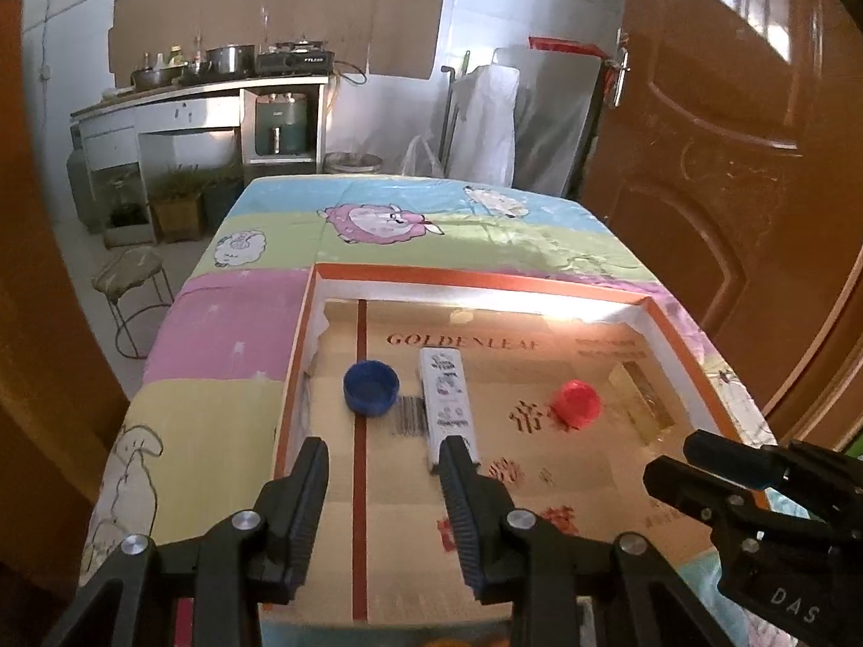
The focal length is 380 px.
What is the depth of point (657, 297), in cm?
36.3
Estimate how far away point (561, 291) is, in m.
0.286
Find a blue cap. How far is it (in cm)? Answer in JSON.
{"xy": [370, 388], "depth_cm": 20.4}
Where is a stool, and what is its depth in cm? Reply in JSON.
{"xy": [130, 271], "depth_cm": 95.0}
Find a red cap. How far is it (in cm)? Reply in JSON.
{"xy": [576, 403], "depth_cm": 21.0}
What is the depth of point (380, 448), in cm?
19.5
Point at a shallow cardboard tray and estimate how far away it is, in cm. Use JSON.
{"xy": [660, 322], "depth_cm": 27.4}
